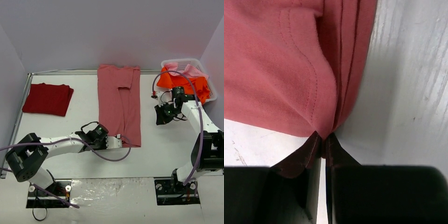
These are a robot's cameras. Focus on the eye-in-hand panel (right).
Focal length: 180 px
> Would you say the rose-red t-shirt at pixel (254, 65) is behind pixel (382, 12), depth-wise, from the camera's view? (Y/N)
Y
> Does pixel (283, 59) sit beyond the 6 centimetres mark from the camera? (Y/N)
Y
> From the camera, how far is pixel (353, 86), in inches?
4.8 inches
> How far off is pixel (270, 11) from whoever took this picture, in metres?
0.116 metres
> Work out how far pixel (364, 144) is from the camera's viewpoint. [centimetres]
14.3 centimetres
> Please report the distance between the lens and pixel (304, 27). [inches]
4.3 inches
